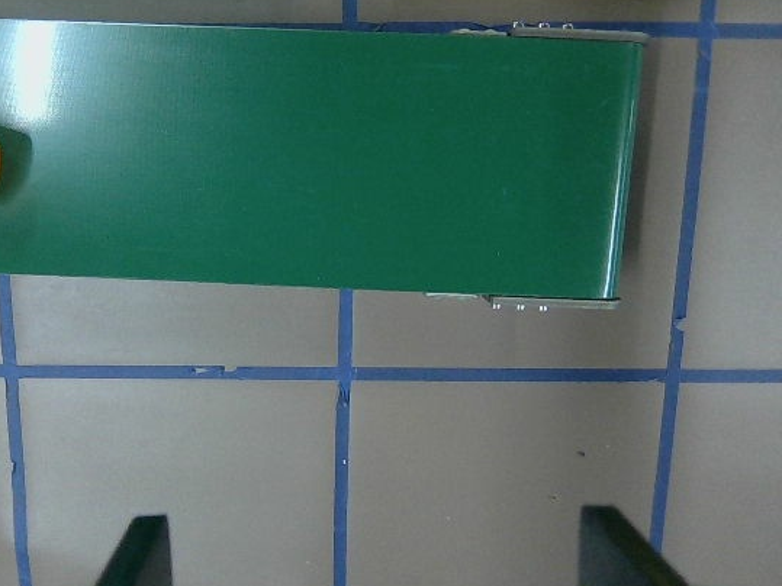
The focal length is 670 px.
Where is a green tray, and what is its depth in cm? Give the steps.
Position in the image: (431, 163)
Edges: (238, 282), (248, 29)
Span in the image = sqrt((248 - 238)^2 + (282 - 29)^2) = 253 px
Physical span: about 14.7 cm
Distance from the camera = focal length * physical span / span in the image = 670 * 14.7 / 253 = 38.9 cm
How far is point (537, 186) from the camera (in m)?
0.398
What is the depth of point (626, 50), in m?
0.383
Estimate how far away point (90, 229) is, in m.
0.405
